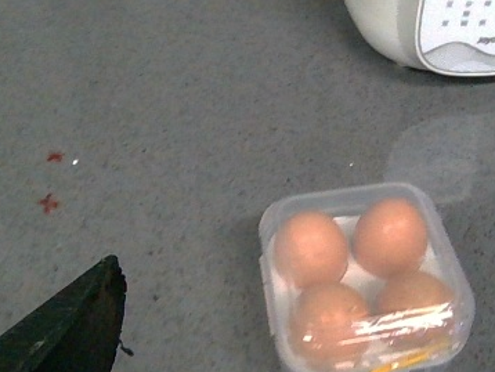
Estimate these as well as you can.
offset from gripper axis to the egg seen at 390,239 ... 0.041 meters right, 0.117 meters down
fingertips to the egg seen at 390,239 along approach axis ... 0.161 meters
